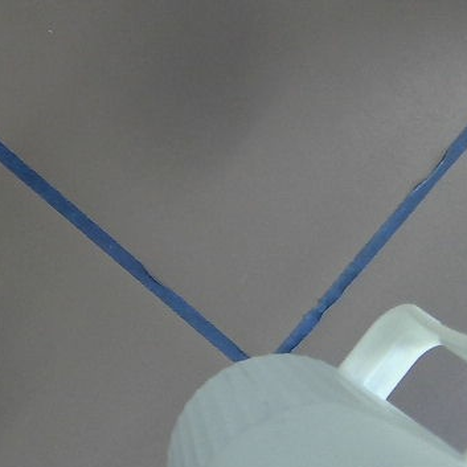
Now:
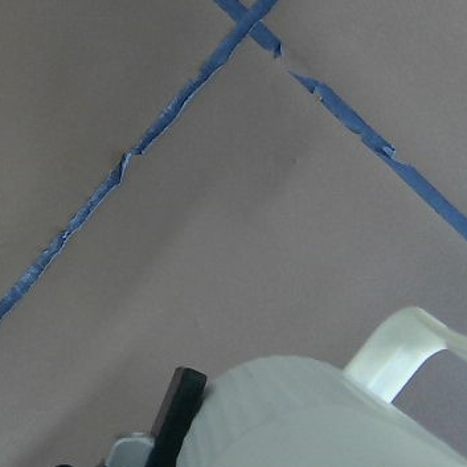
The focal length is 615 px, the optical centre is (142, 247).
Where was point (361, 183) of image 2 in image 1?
out of view
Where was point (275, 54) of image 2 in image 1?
hidden
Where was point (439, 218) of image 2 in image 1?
out of view
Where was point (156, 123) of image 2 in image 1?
hidden
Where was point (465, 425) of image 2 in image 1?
out of view
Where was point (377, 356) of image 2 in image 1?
moved
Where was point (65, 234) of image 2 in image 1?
out of view
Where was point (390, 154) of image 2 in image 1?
out of view
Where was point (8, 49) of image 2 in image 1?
[47, 406]
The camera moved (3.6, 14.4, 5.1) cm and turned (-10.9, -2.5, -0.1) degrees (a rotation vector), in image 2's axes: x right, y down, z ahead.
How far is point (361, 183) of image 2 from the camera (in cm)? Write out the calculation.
In image 1: out of view, so can't triangulate
Depth ~ 39.7 cm
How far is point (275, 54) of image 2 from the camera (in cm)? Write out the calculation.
In image 1: hidden, so can't triangulate
Depth ~ 37.4 cm
